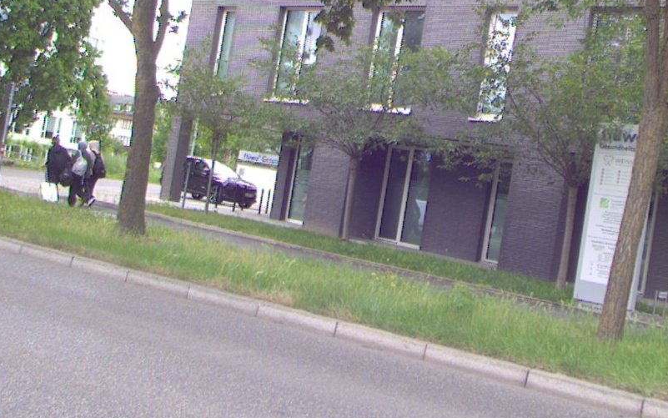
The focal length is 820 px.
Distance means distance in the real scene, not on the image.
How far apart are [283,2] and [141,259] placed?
15.4 metres

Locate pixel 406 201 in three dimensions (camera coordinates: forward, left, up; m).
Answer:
(23.04, -2.06, 0.20)

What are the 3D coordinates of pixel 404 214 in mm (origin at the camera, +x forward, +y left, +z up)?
(23023, -2017, -155)

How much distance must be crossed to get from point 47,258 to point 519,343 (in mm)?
6218

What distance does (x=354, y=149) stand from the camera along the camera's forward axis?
1849cm

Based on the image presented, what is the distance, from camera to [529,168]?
1617 centimetres

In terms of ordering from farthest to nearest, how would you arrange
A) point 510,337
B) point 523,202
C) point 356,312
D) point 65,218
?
point 523,202 > point 65,218 > point 356,312 > point 510,337

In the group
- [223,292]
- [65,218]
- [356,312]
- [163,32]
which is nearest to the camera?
[356,312]

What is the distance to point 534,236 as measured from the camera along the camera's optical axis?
61.4 ft

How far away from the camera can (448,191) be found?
71.9 feet

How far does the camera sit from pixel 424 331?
313 inches

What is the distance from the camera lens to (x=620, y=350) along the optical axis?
791cm

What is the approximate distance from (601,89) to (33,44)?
93.4 ft

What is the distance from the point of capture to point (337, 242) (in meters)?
18.7

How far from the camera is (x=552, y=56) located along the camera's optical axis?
18.8m

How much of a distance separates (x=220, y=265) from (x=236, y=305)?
5.52 feet

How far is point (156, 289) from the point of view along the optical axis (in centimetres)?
954

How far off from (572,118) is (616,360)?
341 inches

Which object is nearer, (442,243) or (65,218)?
(65,218)

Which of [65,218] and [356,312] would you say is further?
[65,218]

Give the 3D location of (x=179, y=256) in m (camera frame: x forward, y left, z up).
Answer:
(10.72, 1.97, -0.58)

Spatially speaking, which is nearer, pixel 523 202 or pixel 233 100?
pixel 523 202

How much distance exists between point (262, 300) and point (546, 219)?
36.9 ft
